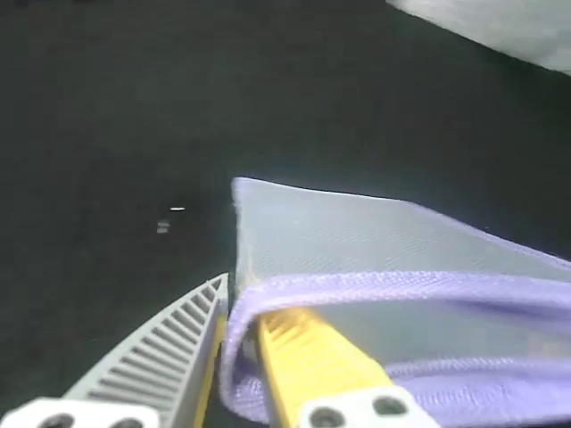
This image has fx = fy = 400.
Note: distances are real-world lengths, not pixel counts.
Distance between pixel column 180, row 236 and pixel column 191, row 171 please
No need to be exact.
I'd say 2 inches.
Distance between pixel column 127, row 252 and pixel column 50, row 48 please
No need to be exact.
I'd say 7 inches.
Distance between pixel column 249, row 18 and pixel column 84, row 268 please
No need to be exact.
I'd say 9 inches.
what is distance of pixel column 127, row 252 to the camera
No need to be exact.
About 11 inches.
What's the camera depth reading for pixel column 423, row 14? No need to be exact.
It's roughly 13 inches from the lens.
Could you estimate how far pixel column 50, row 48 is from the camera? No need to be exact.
Somewhere near 12 inches.
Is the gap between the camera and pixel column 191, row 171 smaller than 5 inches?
No
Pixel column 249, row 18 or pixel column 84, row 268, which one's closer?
The closer one is pixel column 84, row 268.
